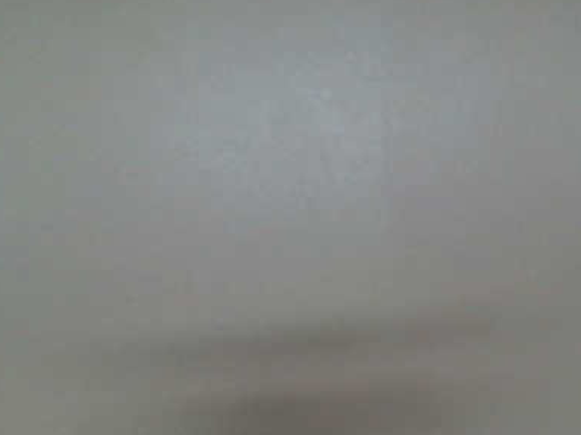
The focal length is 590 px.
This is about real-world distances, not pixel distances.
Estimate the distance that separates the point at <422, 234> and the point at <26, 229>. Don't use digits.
Thirty-nine centimetres.
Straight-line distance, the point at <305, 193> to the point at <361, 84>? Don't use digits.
Twelve centimetres.
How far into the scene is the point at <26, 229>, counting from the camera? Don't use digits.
Sixty centimetres.
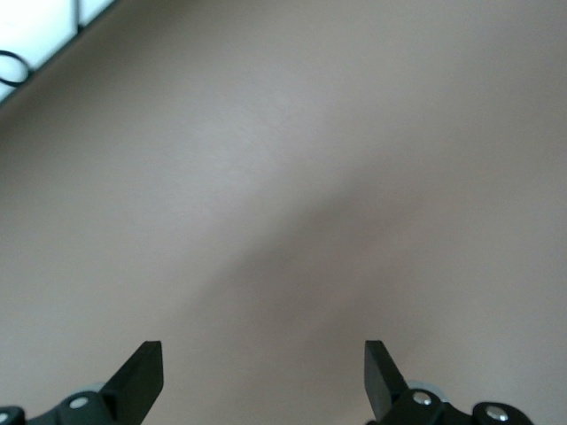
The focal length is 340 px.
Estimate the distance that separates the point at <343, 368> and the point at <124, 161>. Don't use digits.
Forty-two centimetres.
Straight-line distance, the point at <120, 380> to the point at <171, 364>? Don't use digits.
Forty-one centimetres.
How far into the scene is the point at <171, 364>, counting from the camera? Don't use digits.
Forty-eight centimetres.
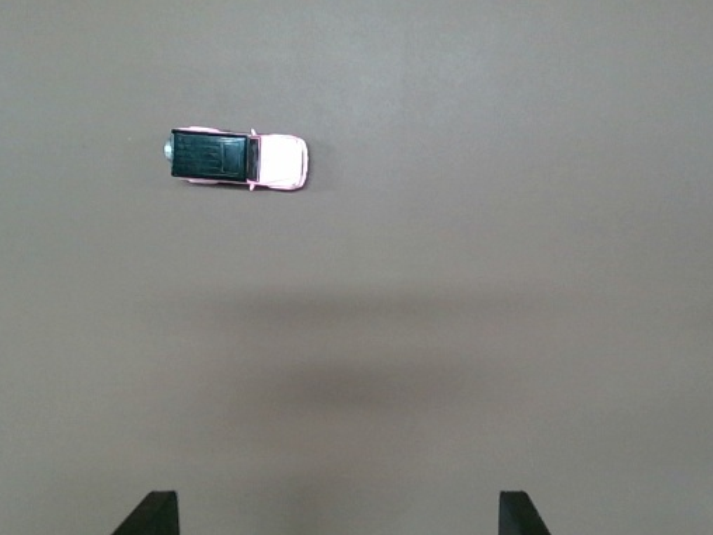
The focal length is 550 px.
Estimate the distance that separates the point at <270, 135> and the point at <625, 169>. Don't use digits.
Thirty-six centimetres.
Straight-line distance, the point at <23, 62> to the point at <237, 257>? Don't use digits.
Twenty-eight centimetres.
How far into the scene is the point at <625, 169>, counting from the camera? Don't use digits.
Fifty-five centimetres.
